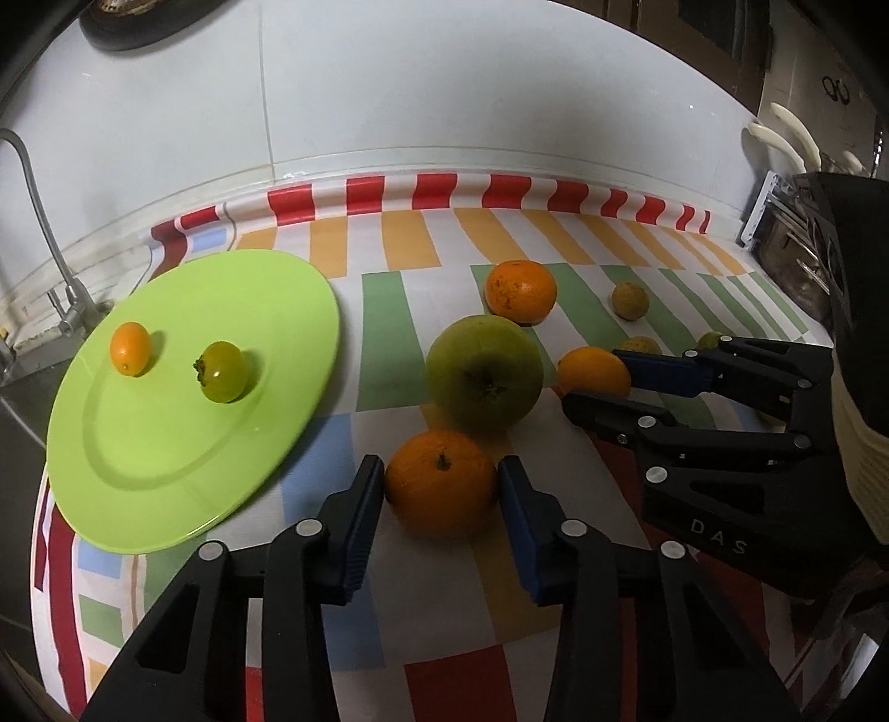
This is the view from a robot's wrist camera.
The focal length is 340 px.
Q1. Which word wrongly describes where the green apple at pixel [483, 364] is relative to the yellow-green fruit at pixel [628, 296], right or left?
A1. right

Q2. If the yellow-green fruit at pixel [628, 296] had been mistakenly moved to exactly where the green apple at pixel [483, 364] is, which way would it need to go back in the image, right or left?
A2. right

